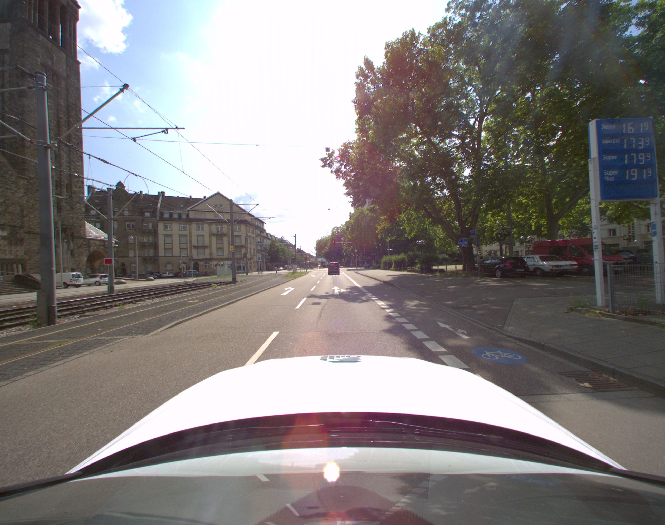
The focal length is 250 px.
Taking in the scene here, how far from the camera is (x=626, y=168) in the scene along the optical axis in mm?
5706

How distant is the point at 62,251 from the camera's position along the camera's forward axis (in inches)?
1301

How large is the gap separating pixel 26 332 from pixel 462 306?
12.0m

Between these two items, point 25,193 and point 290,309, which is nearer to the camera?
point 290,309

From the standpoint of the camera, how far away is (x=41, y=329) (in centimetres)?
663

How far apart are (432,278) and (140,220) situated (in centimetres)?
7551

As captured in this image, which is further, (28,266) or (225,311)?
(28,266)

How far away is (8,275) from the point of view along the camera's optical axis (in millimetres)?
25276

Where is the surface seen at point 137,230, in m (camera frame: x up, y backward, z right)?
(7.90, -64.88, -52.01)

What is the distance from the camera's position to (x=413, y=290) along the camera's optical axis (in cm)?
1309

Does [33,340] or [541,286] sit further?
[541,286]

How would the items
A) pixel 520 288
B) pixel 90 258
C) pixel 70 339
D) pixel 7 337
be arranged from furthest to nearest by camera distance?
1. pixel 90 258
2. pixel 520 288
3. pixel 7 337
4. pixel 70 339

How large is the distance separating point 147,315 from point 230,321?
3.50 meters

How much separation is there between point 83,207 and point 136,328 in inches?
1804

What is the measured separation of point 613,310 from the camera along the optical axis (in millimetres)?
5231

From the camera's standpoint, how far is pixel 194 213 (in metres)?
70.8

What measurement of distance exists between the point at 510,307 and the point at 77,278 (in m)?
43.1

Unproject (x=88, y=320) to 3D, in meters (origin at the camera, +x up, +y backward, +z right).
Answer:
(-1.78, -7.61, -7.61)

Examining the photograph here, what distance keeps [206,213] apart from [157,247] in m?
15.4

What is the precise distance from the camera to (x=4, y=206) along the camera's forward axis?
27717 millimetres

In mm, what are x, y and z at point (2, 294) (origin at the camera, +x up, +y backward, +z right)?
(-2984, -22674, -30477)

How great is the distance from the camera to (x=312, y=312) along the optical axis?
7871 mm

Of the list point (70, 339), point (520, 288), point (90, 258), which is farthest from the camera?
point (90, 258)
